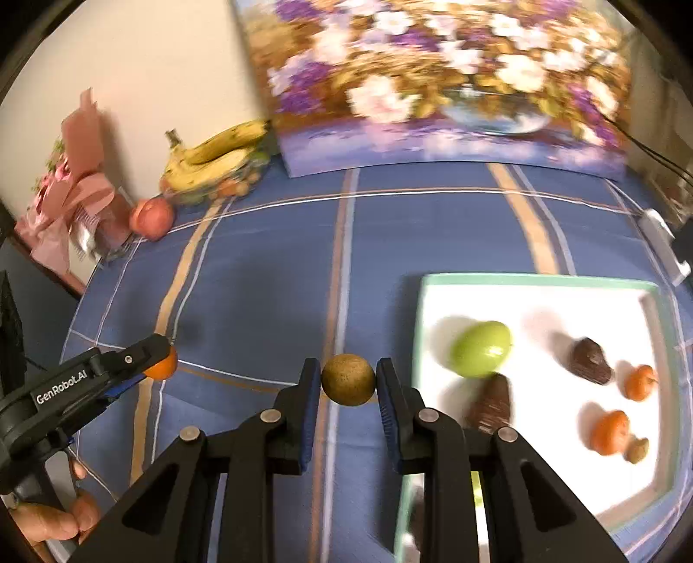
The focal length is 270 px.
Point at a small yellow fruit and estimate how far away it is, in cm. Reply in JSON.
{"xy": [347, 378], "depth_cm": 12.1}
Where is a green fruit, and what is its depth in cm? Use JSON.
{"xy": [482, 347], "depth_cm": 15.8}
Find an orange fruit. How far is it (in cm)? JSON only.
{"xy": [162, 370], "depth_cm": 14.9}
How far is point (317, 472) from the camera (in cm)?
17.0
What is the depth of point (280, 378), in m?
0.216
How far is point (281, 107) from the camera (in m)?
0.284
